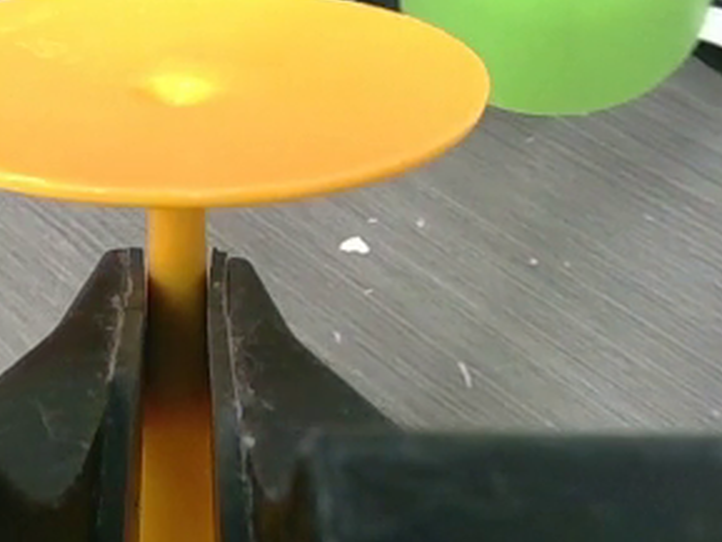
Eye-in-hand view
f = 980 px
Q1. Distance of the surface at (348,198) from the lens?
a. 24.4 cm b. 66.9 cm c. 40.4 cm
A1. c.

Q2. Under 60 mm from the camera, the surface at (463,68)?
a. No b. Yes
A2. a.

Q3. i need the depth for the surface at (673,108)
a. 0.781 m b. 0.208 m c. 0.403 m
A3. c.

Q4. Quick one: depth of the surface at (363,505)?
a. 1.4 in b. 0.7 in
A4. a.

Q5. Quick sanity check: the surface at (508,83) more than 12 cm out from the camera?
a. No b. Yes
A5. b.

